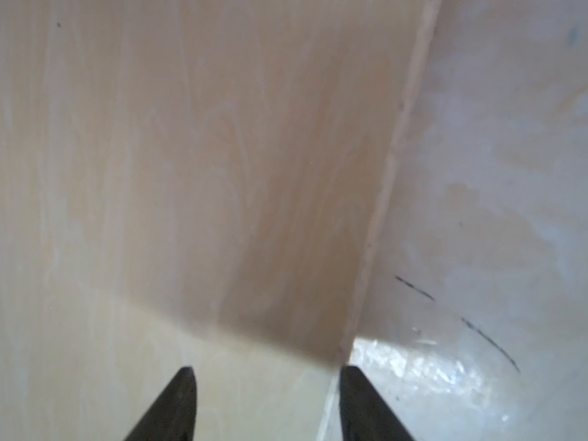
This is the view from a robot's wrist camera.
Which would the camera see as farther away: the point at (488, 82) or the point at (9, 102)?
The point at (9, 102) is further away.
